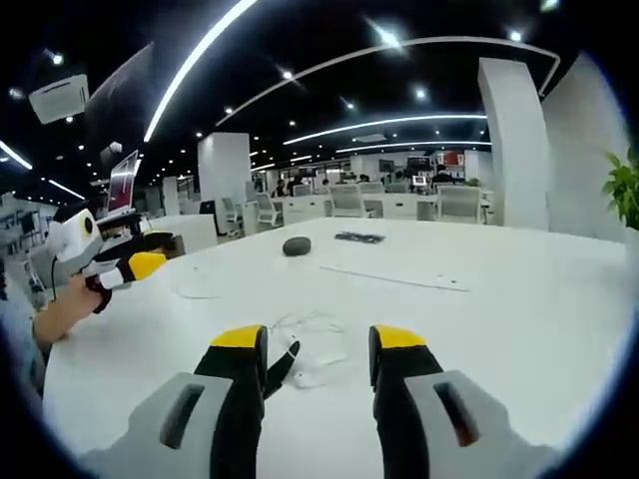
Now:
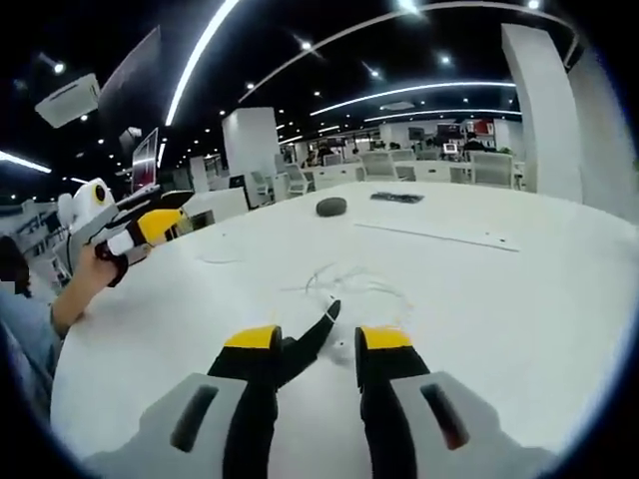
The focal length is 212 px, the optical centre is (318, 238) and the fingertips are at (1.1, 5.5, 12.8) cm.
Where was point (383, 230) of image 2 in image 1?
[345, 273]
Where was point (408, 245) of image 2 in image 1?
[365, 290]
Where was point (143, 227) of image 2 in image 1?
[133, 267]
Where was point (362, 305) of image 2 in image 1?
[319, 345]
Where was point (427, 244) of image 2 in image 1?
[382, 288]
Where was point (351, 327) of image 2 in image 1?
[308, 363]
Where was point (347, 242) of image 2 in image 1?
[309, 286]
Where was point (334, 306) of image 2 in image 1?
[295, 345]
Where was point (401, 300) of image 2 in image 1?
[354, 341]
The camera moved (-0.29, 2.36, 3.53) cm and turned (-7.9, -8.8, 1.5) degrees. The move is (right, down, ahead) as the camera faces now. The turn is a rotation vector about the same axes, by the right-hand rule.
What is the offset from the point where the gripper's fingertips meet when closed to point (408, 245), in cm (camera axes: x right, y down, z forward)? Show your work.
Same point in image 1: (365, 290)
Lens distortion: too large to triangulate
Depth by eye ≈ 27.8 cm
Right of the camera ≈ 12.7 cm
Down from the camera ≈ 1.1 cm
From the fingertips = (right, down, depth) - fingertips = (12.7, 1.1, 27.8) - (1.1, 5.5, 12.8) = (11.6, -4.4, 15.0) cm
Between the fingers? no
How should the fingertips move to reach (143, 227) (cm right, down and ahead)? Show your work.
Same point in image 1: (133, 267)
Lens distortion: too large to triangulate
Depth by eye ≈ 17.1 cm
Right of the camera ≈ -19.0 cm
Down from the camera ≈ -1.2 cm
From the fingertips = (right, down, depth) - fingertips = (-19.0, -1.2, 17.1) - (1.1, 5.5, 12.8) = (-20.1, -6.7, 4.3) cm
Between the fingers? no
